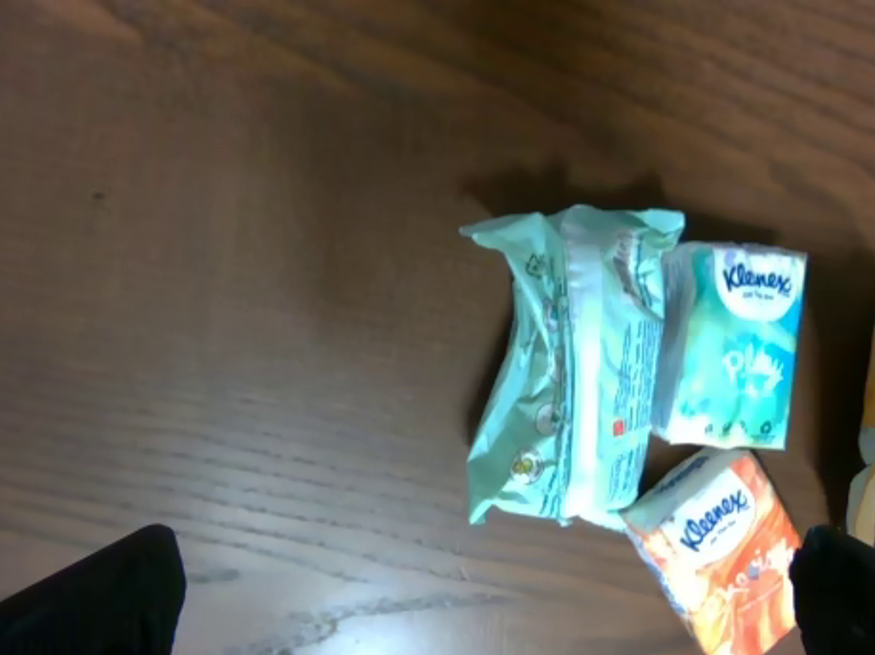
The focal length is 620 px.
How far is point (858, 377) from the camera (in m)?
0.269
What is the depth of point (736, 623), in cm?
23.0
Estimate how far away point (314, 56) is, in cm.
22.1
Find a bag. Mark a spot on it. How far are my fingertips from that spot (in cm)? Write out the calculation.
Where the fingertips would meet: pixel (479, 564), depth: about 9.5 cm
Bag: pixel (560, 445), depth: about 21.2 cm
Ahead = object depth - fingertip depth = 21.2 - 9.5 = 11.7 cm
Right of the fingertips: about 2.7 cm
Down from the fingertips: about 0.1 cm
Straight-line distance = sqrt(ahead^2 + right^2 + down^2) = sqrt(11.7^2 + 2.7^2 + 0.1^2) = 12.0 cm
